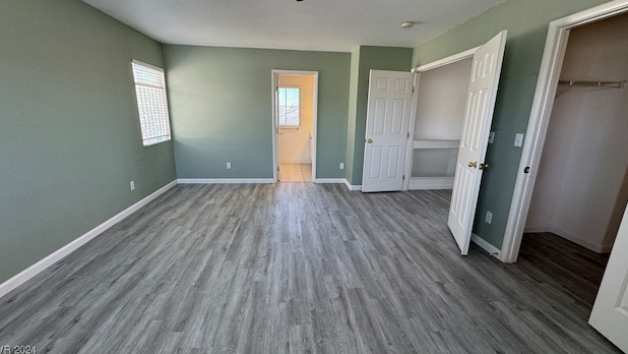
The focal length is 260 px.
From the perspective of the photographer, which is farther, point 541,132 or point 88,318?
point 541,132

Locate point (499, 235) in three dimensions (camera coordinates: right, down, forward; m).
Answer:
(1.86, 0.59, 2.59)

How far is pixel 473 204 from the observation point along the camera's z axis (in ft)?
8.19

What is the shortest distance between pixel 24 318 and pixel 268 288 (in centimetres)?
162

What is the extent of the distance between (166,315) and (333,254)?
150cm

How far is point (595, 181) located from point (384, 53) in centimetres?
322

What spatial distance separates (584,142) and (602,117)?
29 centimetres

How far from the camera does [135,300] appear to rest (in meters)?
1.94

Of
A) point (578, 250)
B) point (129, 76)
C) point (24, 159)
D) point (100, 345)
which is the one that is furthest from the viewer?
point (129, 76)

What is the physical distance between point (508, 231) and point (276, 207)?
283 cm

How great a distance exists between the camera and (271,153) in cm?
505

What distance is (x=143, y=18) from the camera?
3.16 meters

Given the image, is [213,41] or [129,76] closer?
[129,76]

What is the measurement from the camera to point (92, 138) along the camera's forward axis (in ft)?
9.32

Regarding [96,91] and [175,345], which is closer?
[175,345]

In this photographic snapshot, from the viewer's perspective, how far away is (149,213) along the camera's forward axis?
359 centimetres

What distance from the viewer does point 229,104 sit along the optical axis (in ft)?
15.5

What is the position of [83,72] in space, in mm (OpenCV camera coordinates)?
(-2395, -1084, 2700)

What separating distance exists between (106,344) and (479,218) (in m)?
3.41

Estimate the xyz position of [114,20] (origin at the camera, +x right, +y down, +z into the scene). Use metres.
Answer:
(-2.42, -1.89, 3.15)

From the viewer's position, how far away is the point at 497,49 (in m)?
2.19

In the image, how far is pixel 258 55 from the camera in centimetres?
458

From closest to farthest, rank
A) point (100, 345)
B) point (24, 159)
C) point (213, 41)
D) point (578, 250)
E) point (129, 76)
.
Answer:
point (100, 345)
point (24, 159)
point (578, 250)
point (129, 76)
point (213, 41)
